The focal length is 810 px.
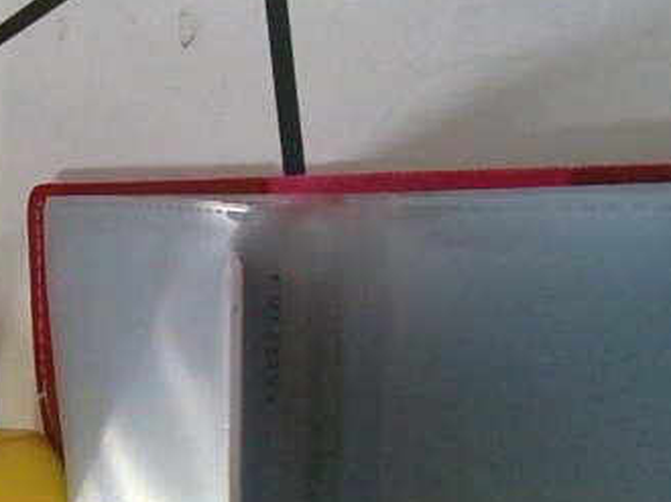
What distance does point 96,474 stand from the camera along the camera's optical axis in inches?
5.38

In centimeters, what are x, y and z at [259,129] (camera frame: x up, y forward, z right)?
(1.7, 11.6, -1.1)

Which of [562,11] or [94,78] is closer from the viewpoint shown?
[562,11]

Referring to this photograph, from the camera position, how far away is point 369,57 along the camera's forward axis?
10.4 cm

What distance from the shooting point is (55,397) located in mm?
148

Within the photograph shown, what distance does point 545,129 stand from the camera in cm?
9.0

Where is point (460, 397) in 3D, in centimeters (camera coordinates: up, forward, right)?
(-1.7, 9.4, 1.4)

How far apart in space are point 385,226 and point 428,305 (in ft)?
0.037

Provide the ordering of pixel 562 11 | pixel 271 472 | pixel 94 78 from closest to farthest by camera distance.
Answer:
pixel 562 11 < pixel 271 472 < pixel 94 78

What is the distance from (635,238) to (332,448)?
1.77 inches

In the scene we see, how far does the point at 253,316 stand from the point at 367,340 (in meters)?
0.018

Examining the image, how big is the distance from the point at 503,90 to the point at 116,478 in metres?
0.088

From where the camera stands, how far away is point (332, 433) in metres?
0.105

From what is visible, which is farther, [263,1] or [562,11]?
[263,1]

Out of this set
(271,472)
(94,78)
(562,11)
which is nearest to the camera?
(562,11)

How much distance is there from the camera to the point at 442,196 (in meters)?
0.097

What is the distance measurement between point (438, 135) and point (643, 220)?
25 millimetres

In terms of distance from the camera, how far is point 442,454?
0.313 ft

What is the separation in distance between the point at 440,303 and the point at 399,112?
0.078ft

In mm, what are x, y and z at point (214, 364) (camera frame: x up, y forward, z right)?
(-17, 115, -18)

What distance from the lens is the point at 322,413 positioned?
0.346 feet

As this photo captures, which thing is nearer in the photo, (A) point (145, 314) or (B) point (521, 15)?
(B) point (521, 15)

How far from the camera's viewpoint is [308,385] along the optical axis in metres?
0.107
